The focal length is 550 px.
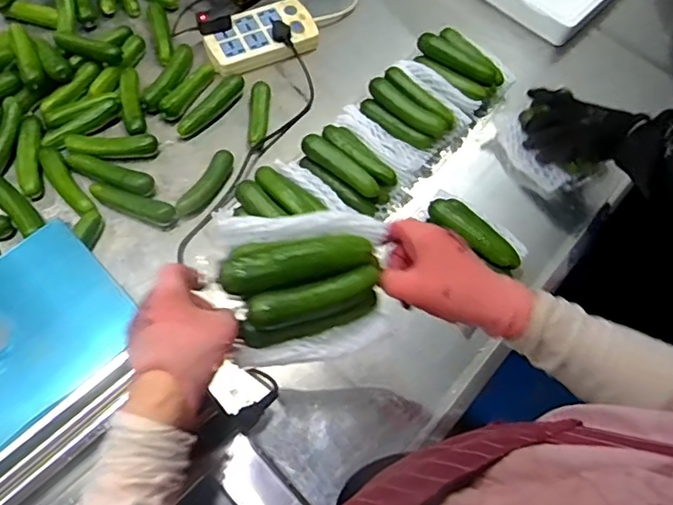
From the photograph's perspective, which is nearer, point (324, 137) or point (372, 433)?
point (372, 433)

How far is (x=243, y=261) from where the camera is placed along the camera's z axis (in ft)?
1.484

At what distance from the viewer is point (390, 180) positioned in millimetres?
767

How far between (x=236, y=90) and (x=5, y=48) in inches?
13.34

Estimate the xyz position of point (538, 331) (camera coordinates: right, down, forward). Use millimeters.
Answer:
(167, 66, 457)

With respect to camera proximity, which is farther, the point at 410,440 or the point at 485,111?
the point at 485,111

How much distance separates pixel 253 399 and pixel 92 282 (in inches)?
9.41

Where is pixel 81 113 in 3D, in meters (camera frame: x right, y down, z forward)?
(-0.374, -0.205, 0.809)

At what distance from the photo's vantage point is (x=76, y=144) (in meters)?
0.788

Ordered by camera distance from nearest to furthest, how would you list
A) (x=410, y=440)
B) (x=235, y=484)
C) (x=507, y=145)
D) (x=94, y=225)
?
(x=235, y=484)
(x=410, y=440)
(x=94, y=225)
(x=507, y=145)

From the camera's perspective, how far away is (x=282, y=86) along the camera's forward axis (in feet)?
2.964

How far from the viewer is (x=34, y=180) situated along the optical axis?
0.770 m

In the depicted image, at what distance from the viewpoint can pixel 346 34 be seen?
0.950m

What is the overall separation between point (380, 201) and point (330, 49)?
304mm

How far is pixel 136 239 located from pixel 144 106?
21.8cm

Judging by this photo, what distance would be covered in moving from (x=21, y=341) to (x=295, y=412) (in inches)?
12.39

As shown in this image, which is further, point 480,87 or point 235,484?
point 480,87

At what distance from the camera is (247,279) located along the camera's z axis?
453 mm

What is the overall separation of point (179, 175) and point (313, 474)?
463 millimetres

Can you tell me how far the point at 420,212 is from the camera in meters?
0.811

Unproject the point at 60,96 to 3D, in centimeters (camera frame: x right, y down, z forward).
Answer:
(-41.5, -23.4, 82.9)

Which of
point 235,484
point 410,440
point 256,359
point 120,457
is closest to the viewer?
point 120,457

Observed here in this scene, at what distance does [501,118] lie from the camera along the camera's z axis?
0.874 m
